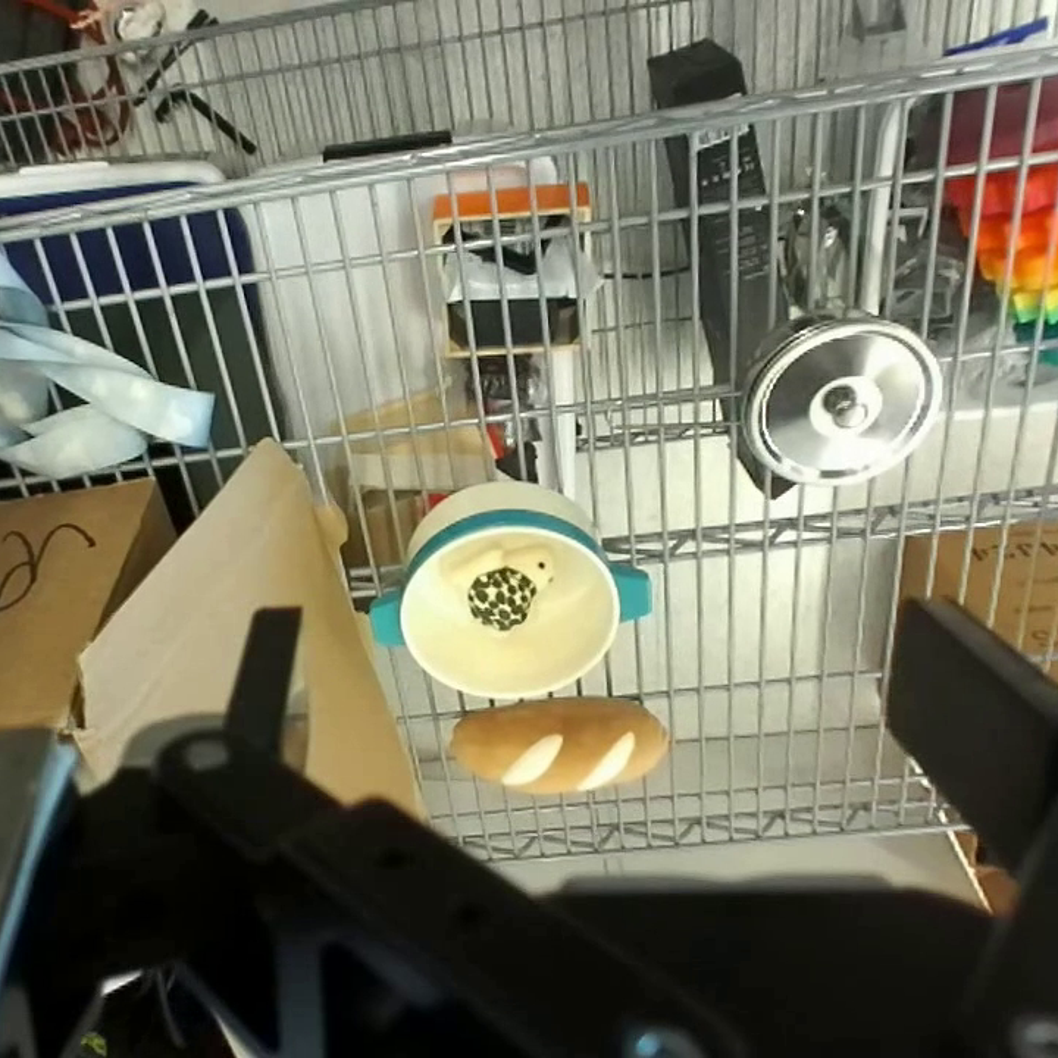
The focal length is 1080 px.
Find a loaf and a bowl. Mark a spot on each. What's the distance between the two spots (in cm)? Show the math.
Loaf: pixel (559, 742), depth ≈ 74.6 cm
Bowl: pixel (507, 666), depth ≈ 68.7 cm
Gap across the image ≈ 7.3 cm
Depth gap = 74.6 - 68.7 = 5.9 cm
Total distance = sqrt(gap across the image^2 + depth gap^2) = sqrt(7.3^2 + 5.9^2) = 9.4 cm
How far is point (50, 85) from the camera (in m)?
1.139
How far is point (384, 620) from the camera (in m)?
0.641
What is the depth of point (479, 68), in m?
1.104
